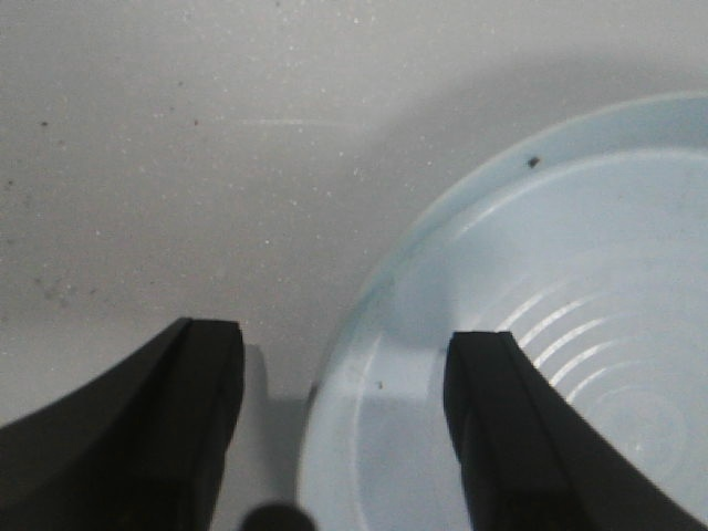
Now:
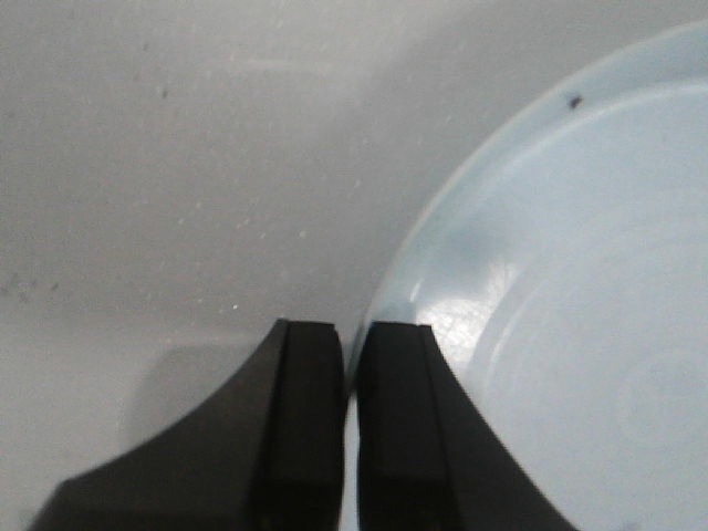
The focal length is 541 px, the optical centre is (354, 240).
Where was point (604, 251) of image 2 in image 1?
[604, 262]
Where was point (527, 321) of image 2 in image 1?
[533, 328]
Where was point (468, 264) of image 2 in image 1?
[477, 275]
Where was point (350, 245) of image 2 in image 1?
[367, 257]
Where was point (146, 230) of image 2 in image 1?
[184, 243]
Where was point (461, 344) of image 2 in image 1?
hidden
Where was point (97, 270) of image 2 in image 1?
[139, 280]
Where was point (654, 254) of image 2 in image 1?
[651, 265]
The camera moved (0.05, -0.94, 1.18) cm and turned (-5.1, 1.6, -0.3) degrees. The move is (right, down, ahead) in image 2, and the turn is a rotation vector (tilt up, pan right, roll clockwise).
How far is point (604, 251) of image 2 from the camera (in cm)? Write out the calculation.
Match in image 1: (604, 262)
Lens distortion: small
Corrected for the turn = (604, 262) rotated by (5.1, -1.6, 0.3) degrees = (586, 215)
Disparity in y = 215 - 251 = -36 px
Pixels from centre = 215 - 240 = -25 px
Depth = (focal length × move down - pixels from centre × move ahead) / disparity = (541 × (-0.94) - (-25) × 1.18) / (-36) = (-508.54 - (-29.5)) / (-36) = -479.04 / (-36) = 13.3 cm
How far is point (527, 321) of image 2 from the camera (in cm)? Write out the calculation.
Match in image 1: (533, 328)
Lens distortion: small
Corrected for the turn = (533, 328) rotated by (5.1, -1.6, 0.3) degrees = (514, 279)
Disparity in y = 279 - 321 = -42 px
Pixels from centre = 279 - 240 = 39 px
Depth = (focal length × move down - pixels from centre × move ahead) / disparity = (541 × (-0.94) - 39 × 1.18) / (-42) = (-508.54 - 46.02) / (-42) = -554.56 / (-42) = 13.2 cm
